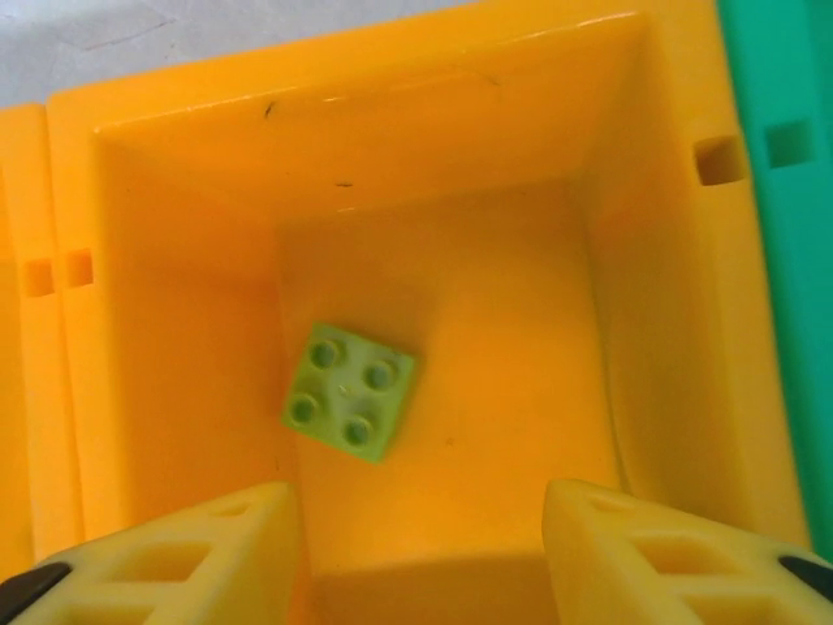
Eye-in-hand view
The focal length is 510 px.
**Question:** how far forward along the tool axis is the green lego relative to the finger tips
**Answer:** 5.3 centimeters.

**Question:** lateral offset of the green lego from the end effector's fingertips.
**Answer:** 1.8 centimeters to the left, approximately.

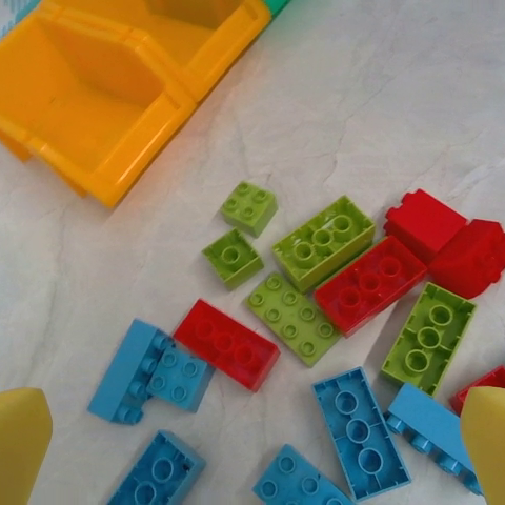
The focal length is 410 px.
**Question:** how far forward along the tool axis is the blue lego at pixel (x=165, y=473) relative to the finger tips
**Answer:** 9.4 centimeters.

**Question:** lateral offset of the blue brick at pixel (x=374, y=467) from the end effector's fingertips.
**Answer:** 6.6 centimeters to the right, approximately.

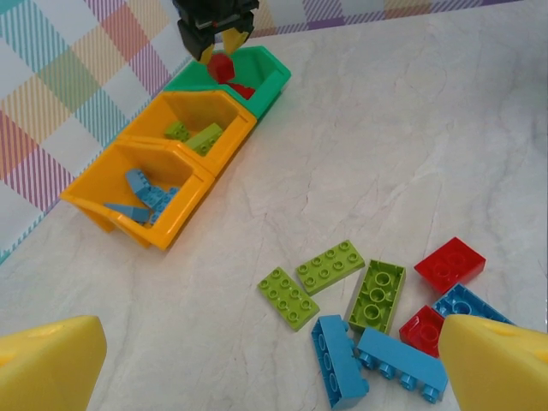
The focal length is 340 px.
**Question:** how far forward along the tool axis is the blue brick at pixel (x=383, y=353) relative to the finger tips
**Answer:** 10.9 centimeters.

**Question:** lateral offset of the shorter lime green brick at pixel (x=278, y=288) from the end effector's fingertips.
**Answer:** 0.9 centimeters to the right, approximately.

